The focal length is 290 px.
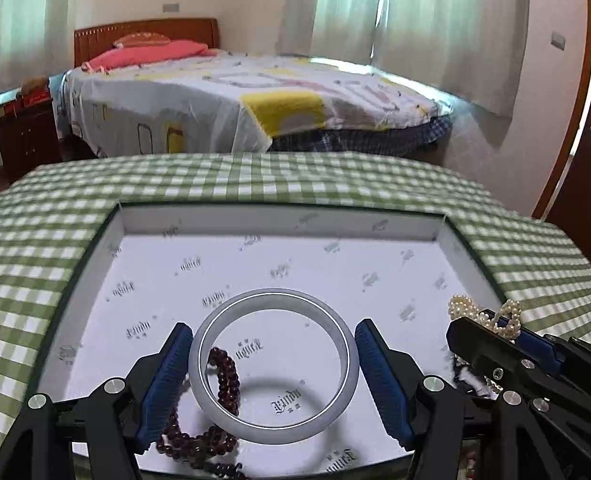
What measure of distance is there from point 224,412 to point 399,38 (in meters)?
1.85

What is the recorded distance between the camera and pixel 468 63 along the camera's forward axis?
114.2 cm

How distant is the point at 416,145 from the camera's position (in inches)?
47.86

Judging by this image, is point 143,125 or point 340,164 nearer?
point 340,164

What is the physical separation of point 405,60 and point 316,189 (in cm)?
153.8

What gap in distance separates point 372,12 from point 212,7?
1633 millimetres

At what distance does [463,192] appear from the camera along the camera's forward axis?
48.7 centimetres

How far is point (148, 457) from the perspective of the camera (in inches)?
4.22

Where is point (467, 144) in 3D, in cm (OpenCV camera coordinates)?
(100.3, -56.2, 141.8)

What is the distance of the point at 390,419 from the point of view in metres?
0.07

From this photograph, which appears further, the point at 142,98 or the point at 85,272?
the point at 142,98

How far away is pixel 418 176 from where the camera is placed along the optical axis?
48.7 centimetres

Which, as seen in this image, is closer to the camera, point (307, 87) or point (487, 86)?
point (307, 87)

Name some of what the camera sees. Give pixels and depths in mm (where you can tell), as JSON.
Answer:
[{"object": "dark red bead bracelet", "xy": [195, 446]}, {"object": "bed", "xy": [252, 97], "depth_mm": 484}, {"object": "green-edged tray", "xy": [94, 248], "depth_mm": 185}, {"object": "pale grey bangle", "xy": [223, 415]}, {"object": "wooden nightstand", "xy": [26, 135]}]

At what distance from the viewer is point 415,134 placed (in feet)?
3.72

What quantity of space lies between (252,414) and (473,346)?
0.12 m

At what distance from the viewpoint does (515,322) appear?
0.11 m

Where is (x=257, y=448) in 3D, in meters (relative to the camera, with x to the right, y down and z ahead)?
(-0.018, 0.111, 0.125)
